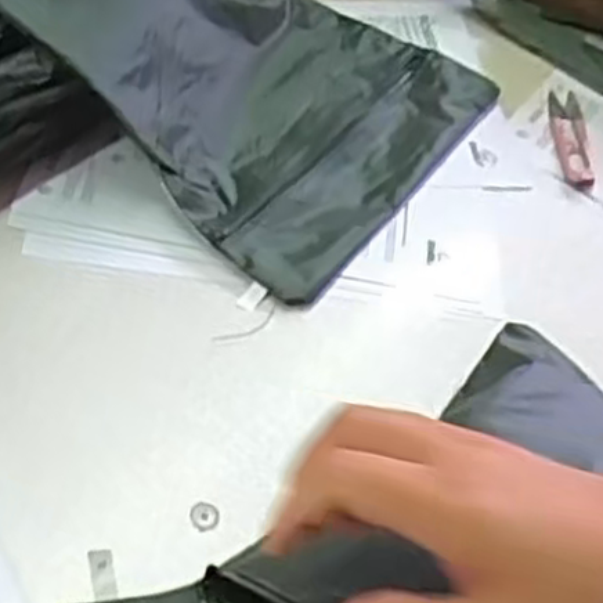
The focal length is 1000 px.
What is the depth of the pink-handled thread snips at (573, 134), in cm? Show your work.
Edge pixels: (567, 93), (583, 191)
Physical size ≈ 6.8 cm
Apparent size = sqrt((583 - 567)^2 + (191 - 93)^2) = 99 px
Distance from the camera = focal length * physical size / apparent size = 1000 * 6.8 / 99 = 68.7 cm
